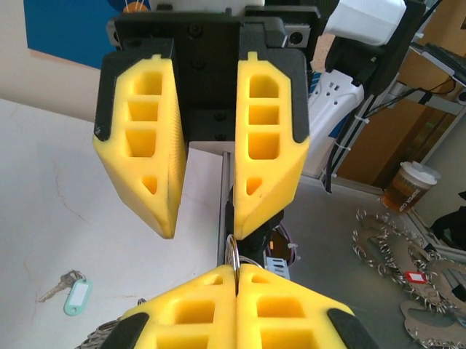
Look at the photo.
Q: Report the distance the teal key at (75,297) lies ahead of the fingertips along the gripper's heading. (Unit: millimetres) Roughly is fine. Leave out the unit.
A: 189
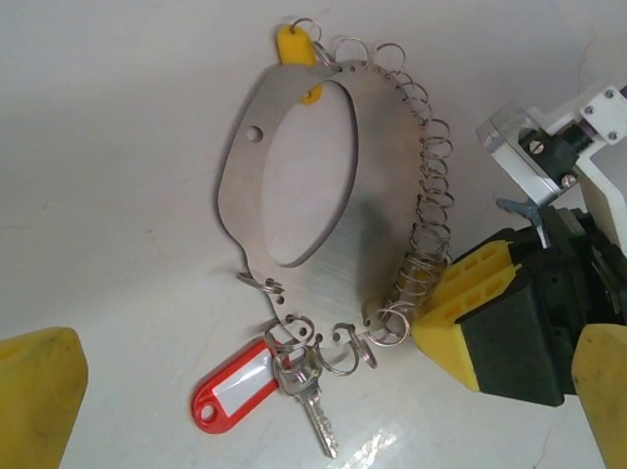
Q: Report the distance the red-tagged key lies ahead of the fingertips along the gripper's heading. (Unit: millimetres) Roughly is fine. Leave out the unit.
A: 80
